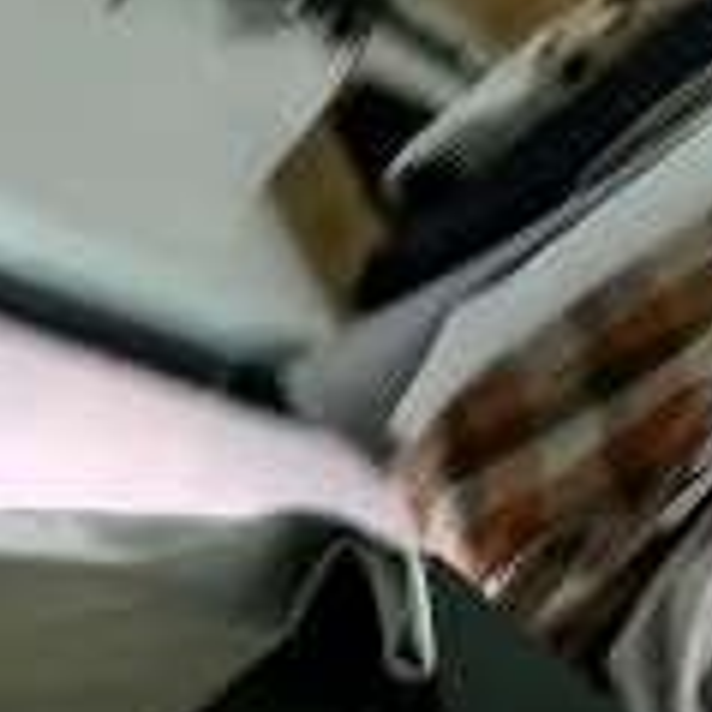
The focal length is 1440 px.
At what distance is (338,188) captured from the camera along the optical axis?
2674mm

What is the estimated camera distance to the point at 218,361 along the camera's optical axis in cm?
112.5

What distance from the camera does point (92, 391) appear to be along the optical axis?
99.0cm

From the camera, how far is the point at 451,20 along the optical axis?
3.424m

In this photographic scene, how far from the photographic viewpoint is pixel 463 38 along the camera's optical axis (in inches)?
135.24

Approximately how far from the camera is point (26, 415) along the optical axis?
929 millimetres

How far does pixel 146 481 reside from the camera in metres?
0.962

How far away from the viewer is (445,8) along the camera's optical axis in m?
3.417

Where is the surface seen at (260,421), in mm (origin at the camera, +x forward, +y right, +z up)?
(1107, -74, -51)

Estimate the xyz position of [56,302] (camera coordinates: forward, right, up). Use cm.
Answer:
(104.0, -21.5, 3.9)

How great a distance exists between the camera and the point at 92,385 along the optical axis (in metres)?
0.996
